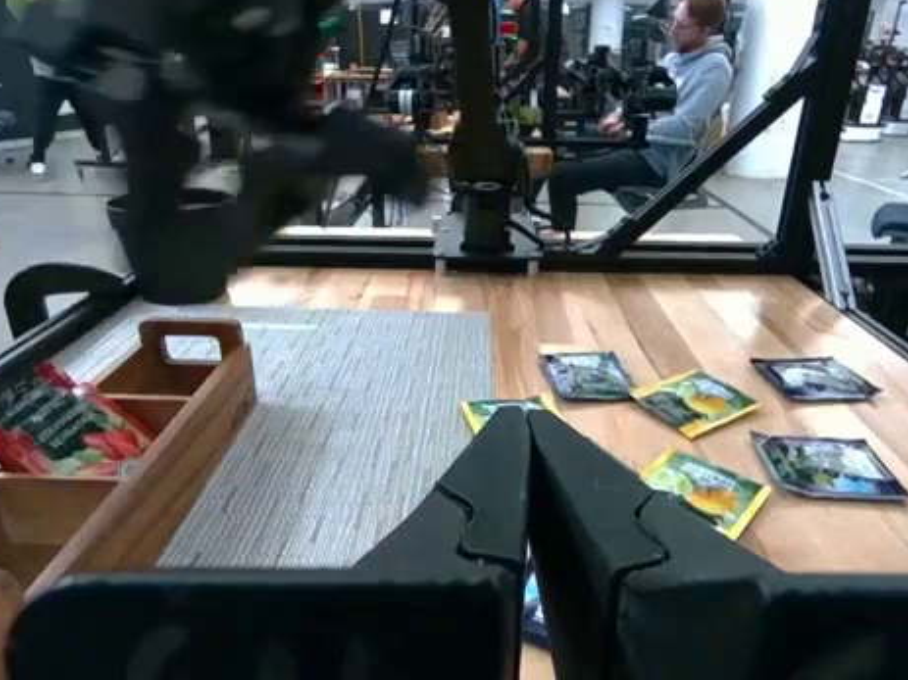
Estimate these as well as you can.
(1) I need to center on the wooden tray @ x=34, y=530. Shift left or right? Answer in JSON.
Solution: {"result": "left"}
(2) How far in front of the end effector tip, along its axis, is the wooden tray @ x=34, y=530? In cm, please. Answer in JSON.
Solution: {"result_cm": 15.6}
